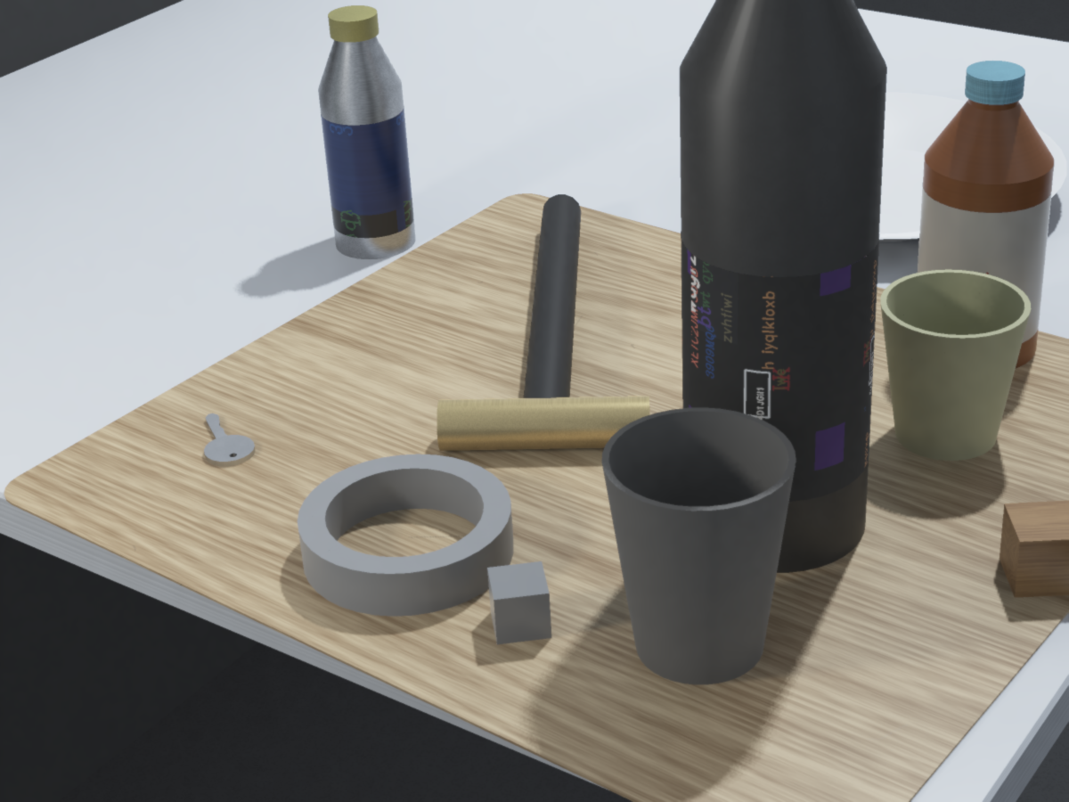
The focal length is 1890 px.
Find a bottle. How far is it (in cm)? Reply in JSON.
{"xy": [365, 140], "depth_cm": 115.7}
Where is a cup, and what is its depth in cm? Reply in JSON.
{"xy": [704, 552], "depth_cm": 77.0}
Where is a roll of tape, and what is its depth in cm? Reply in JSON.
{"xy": [413, 574], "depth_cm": 85.8}
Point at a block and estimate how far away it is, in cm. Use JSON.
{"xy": [519, 602], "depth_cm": 83.8}
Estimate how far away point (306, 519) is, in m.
0.900
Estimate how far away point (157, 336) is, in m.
1.123
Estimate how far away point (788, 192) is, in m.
0.786
